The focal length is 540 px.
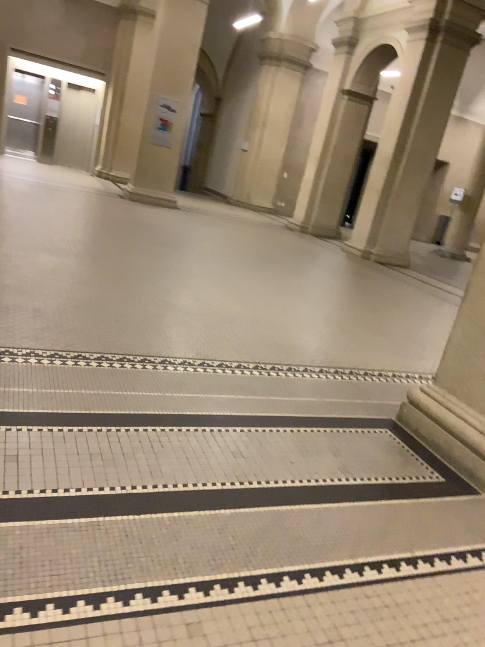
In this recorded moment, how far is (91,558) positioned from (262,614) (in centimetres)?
53

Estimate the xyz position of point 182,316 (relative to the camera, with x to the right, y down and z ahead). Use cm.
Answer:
(-46, 0, 415)

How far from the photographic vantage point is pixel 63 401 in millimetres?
2494

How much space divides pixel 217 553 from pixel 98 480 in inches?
20.7

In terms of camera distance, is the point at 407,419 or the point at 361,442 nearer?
the point at 361,442

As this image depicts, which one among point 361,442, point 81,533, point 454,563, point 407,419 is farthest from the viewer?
point 407,419

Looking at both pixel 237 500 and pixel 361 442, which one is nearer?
pixel 237 500

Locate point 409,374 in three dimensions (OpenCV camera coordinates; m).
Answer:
(1.24, 0.43, 3.99)

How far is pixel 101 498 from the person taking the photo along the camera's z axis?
74.2 inches

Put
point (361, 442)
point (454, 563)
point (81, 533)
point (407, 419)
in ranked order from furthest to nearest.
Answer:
point (407, 419)
point (361, 442)
point (454, 563)
point (81, 533)

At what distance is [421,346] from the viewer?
15.9 feet

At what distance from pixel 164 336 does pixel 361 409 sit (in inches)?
54.4

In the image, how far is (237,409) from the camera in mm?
2850

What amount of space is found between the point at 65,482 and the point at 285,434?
3.79 feet

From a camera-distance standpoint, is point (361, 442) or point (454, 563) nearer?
point (454, 563)

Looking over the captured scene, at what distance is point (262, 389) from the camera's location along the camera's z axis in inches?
125

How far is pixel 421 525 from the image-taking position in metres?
2.18

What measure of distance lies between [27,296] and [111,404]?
1.64 m

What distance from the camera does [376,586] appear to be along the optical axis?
1786mm

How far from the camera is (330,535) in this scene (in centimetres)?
199

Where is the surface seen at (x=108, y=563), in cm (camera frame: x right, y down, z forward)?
(-40, 74, 161)

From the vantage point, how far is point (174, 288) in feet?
15.8

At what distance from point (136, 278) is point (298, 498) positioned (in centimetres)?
311
